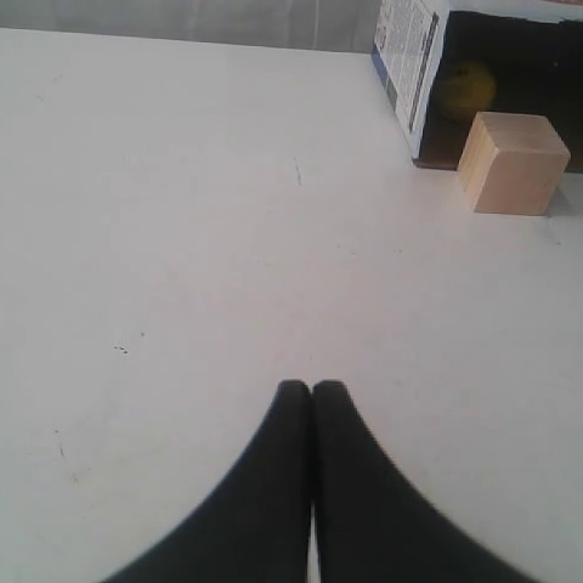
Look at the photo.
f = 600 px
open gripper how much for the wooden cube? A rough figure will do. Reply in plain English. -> To grasp the wooden cube, the gripper must open about 0.09 meters.
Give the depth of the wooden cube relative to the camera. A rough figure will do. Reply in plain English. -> Measured from the camera, the wooden cube is 0.47 meters away.
